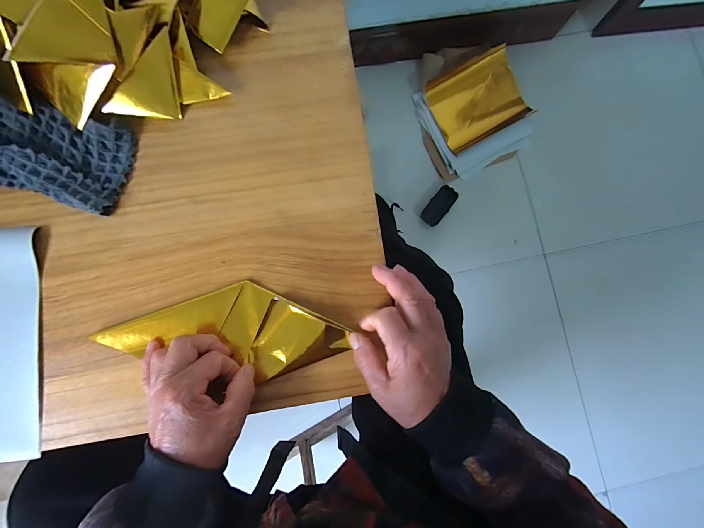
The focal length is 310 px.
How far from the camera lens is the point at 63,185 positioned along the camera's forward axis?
0.290 metres

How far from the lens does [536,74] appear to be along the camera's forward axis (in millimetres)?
984

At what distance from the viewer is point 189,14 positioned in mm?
304

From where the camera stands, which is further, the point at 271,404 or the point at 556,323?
the point at 556,323

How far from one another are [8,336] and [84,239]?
0.362 feet

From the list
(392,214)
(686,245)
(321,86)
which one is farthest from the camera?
(686,245)

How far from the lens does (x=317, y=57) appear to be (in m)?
0.329

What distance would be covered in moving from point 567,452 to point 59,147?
3.934 feet

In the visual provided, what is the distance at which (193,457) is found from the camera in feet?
0.746

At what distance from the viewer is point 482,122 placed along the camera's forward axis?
30.83 inches

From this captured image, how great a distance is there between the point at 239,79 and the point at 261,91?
0.026 m

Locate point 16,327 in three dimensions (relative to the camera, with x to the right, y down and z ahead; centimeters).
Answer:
(-31.3, 5.9, 28.5)

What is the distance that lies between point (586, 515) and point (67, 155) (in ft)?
1.801

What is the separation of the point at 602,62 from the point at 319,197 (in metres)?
1.100

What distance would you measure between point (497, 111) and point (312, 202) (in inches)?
27.58

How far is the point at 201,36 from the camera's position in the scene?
12.41 inches

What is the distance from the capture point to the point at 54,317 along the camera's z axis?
290 mm

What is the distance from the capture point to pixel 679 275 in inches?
39.37

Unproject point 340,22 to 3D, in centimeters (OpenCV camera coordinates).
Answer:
(-1.3, -26.1, 33.0)

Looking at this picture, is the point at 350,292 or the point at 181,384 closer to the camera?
the point at 181,384

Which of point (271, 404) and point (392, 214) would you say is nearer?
point (271, 404)

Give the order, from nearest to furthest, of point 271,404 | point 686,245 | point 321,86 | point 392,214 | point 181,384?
point 181,384
point 271,404
point 321,86
point 392,214
point 686,245

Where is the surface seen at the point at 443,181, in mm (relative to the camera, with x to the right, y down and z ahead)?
(233, -209, 777)
